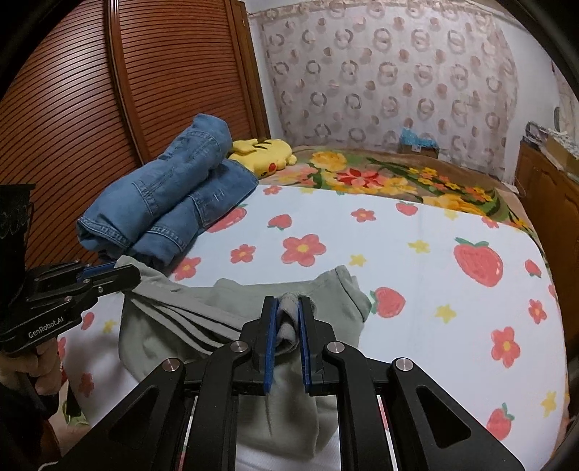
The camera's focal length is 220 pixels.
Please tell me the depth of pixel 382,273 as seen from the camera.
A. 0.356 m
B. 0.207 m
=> B.
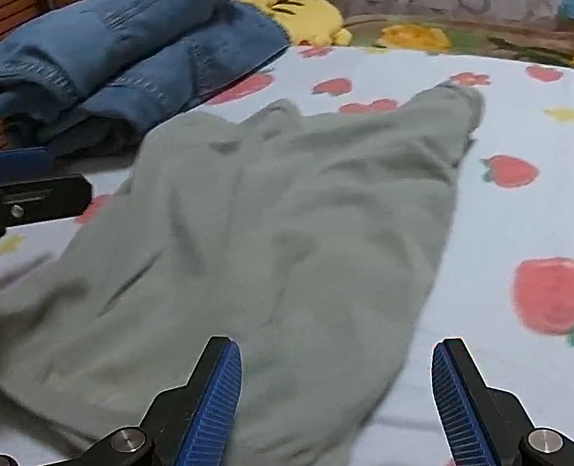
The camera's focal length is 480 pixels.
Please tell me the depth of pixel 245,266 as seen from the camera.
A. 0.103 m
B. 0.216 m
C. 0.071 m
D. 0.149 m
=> B.
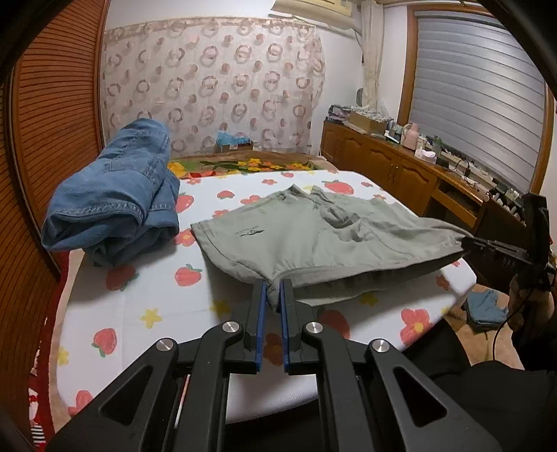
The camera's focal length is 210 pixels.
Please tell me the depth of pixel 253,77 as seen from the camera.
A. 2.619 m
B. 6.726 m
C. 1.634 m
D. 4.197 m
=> C.
